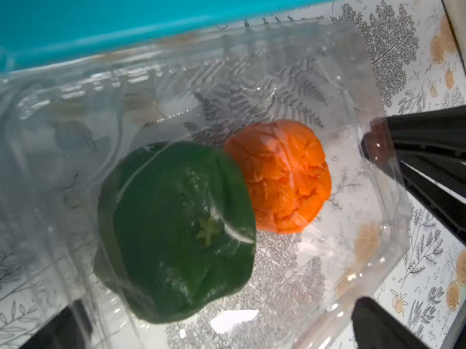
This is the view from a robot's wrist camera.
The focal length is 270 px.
<question>Please give the three-axis offset from the jaws to the boxed orange.
Options: right: 3 cm / up: 2 cm / forward: 6 cm | left: 3 cm / up: 2 cm / forward: 6 cm</question>
<answer>right: 3 cm / up: 2 cm / forward: 6 cm</answer>
